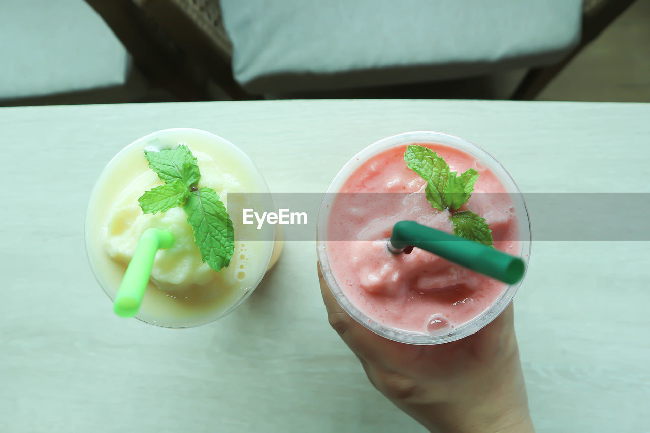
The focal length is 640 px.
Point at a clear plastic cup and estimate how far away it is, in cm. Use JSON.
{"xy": [414, 334], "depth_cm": 29.6}
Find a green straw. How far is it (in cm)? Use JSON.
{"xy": [457, 251], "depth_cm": 23.1}
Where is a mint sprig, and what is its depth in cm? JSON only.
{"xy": [191, 203], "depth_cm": 29.8}
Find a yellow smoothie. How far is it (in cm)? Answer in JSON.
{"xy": [179, 261], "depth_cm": 30.1}
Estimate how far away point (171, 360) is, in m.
0.364
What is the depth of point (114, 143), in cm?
38.3
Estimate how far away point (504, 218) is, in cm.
30.3
